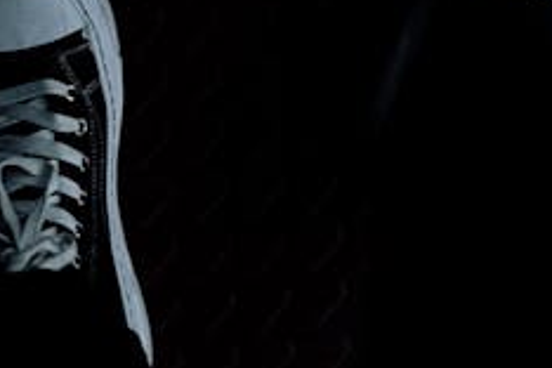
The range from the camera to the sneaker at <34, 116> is 1.46 m.
